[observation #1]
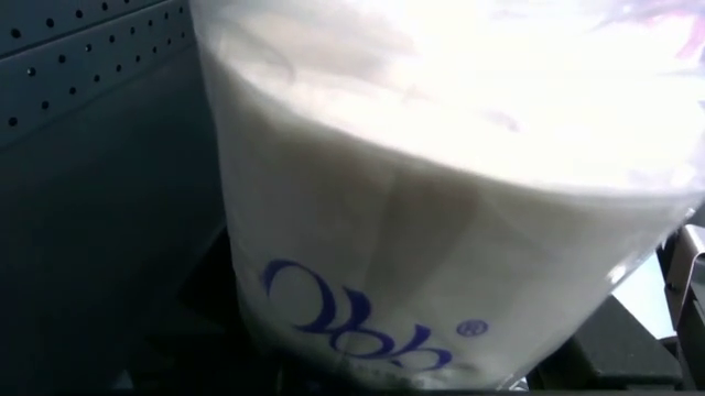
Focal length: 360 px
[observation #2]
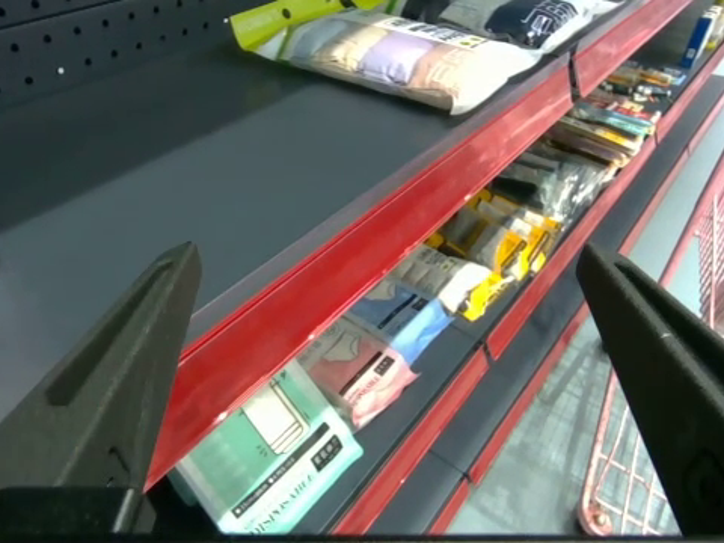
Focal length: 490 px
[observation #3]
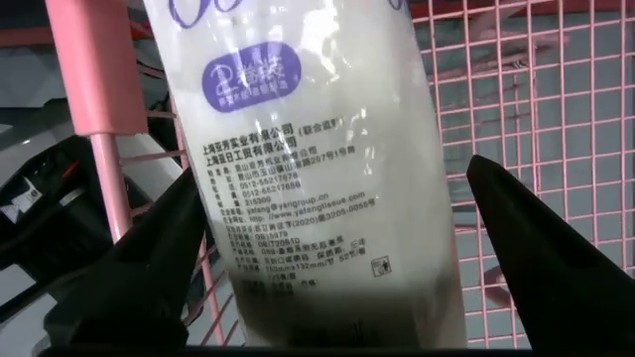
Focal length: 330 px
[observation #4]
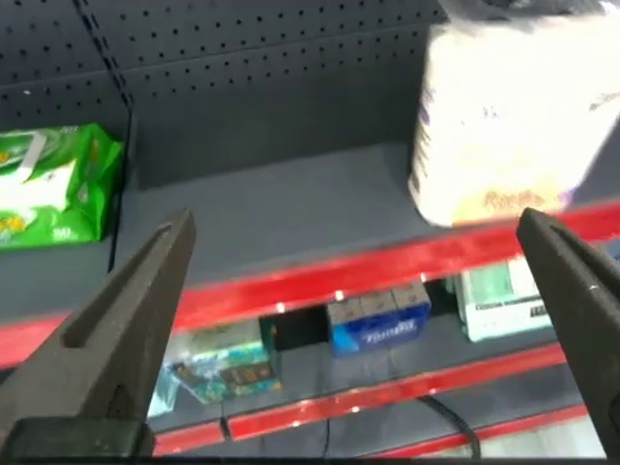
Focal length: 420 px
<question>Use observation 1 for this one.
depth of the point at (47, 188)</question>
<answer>21.3 centimetres</answer>
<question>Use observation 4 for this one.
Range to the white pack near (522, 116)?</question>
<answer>30.0 centimetres</answer>
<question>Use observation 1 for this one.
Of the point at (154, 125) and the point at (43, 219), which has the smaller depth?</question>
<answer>the point at (43, 219)</answer>
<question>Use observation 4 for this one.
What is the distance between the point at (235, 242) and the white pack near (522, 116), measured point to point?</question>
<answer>26.2 centimetres</answer>
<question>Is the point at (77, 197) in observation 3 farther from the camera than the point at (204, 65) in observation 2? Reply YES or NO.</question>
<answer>YES</answer>
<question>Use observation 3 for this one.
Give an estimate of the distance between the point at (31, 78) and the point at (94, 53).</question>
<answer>92.5 centimetres</answer>
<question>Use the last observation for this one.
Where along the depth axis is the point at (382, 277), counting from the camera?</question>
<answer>38.7 centimetres</answer>
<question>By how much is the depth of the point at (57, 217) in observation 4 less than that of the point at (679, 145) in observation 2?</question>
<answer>130.9 centimetres</answer>
